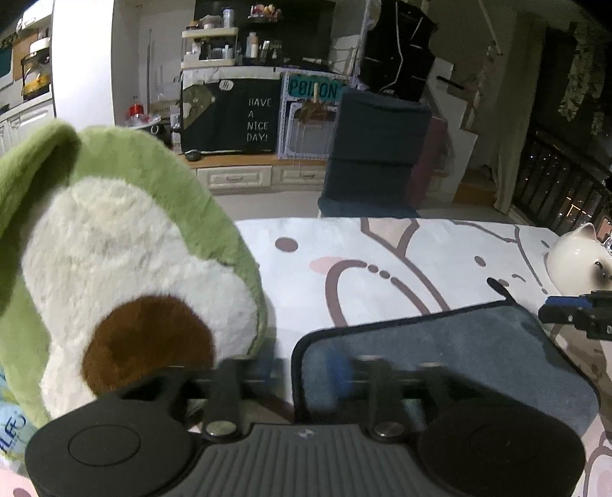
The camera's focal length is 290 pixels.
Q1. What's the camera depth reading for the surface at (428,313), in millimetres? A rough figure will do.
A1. Its depth is about 259 mm.

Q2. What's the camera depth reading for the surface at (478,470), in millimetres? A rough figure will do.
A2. Its depth is about 39 mm.

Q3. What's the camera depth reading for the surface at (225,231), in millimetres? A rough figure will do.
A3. Its depth is about 155 mm.

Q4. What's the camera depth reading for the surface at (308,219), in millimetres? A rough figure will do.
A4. Its depth is about 343 mm.

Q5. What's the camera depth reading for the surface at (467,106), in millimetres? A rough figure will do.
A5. Its depth is about 1632 mm.

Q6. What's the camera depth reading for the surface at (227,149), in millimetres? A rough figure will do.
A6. Its depth is about 1665 mm.

